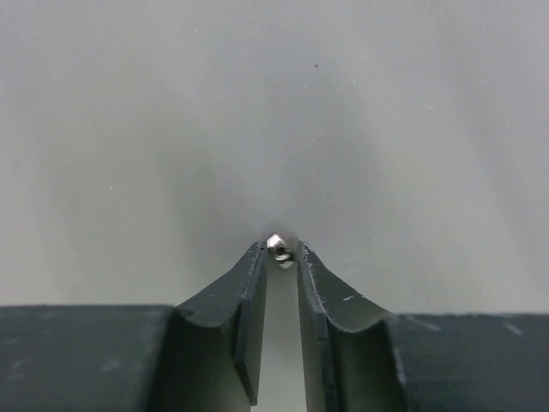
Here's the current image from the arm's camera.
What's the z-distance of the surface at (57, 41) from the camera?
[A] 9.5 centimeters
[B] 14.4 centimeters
[B] 14.4 centimeters
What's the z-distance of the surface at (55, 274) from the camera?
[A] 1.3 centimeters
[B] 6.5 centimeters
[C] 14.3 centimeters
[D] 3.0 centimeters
[C] 14.3 centimeters
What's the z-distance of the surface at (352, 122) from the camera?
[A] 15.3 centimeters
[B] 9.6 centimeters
[A] 15.3 centimeters
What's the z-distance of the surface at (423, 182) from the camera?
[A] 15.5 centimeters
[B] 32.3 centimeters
[A] 15.5 centimeters
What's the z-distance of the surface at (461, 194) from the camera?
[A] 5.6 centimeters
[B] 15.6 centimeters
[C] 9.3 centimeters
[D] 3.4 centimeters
[B] 15.6 centimeters
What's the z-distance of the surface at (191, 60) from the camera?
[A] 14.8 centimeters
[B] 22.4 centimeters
[A] 14.8 centimeters
